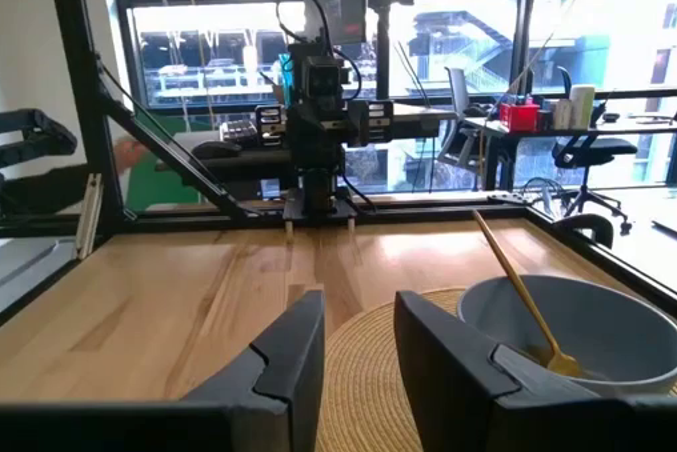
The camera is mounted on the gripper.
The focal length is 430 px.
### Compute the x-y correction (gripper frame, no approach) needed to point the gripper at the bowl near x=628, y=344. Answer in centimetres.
Right: 22.9 centimetres, then down: 14.5 centimetres

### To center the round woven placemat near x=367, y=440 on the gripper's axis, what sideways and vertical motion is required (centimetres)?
Right: 2.0 centimetres, then down: 19.0 centimetres

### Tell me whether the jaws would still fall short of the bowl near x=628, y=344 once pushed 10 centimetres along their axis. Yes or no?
Yes

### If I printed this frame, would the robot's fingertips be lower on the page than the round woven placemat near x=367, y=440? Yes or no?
No

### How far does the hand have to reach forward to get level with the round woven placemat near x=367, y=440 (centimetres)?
14.0 centimetres

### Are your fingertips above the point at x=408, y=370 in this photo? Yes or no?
Yes

